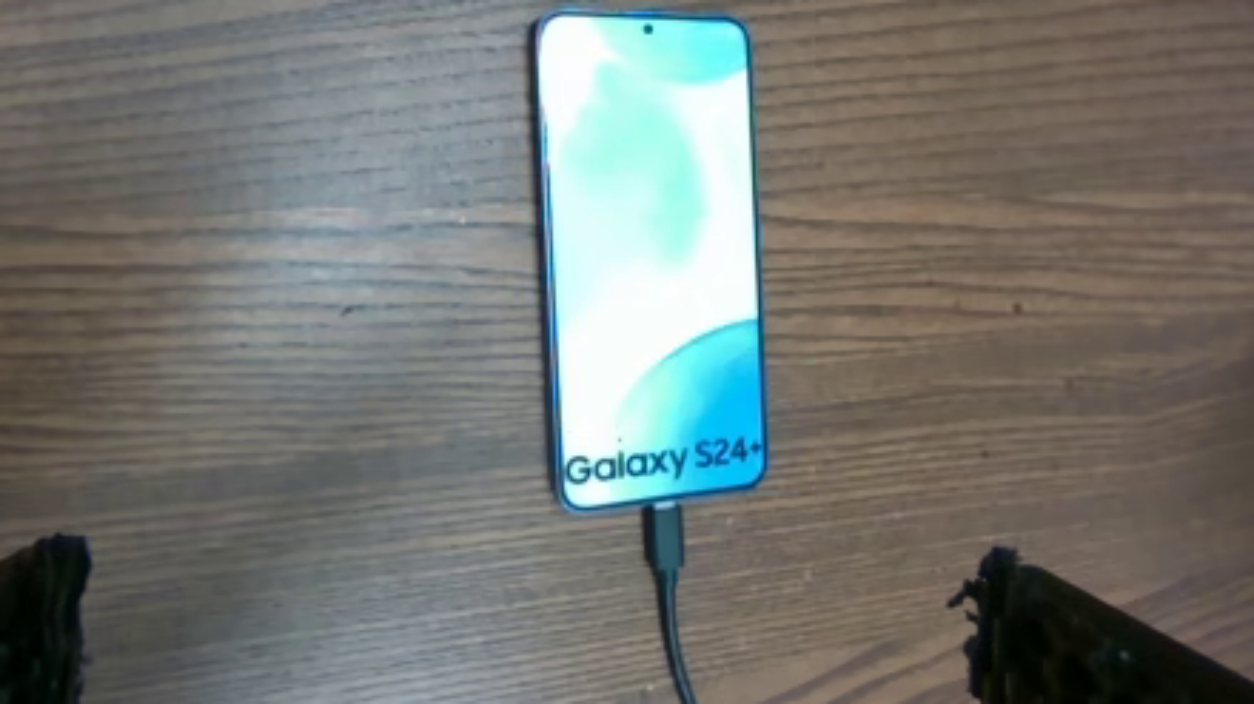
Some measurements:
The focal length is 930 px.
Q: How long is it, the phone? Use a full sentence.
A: The physical length of the phone comes to roughly 156 mm.
